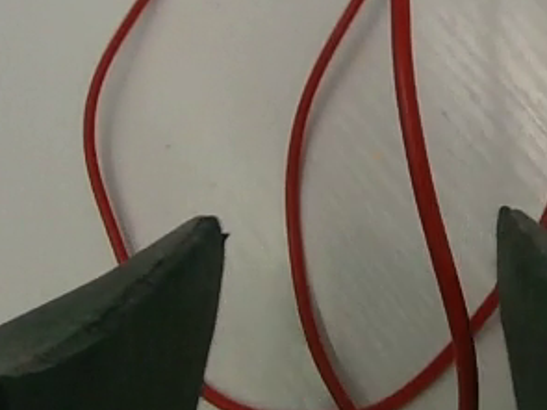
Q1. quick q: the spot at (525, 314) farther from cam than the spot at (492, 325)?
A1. no

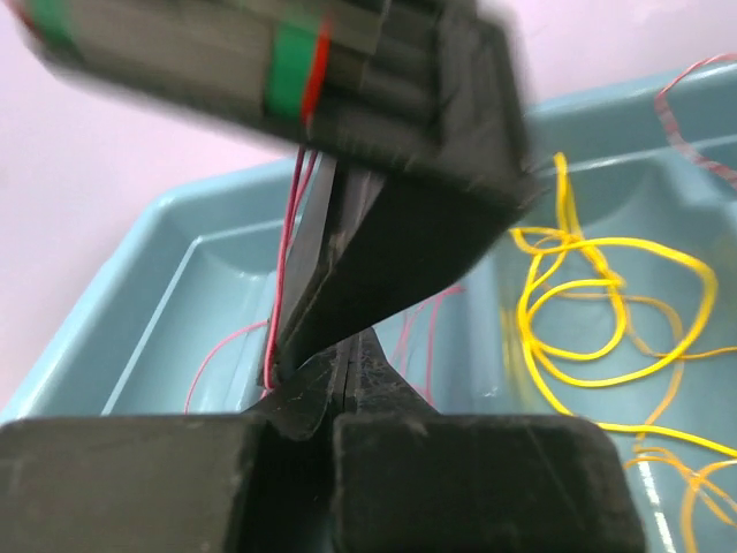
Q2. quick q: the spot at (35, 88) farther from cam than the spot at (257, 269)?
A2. no

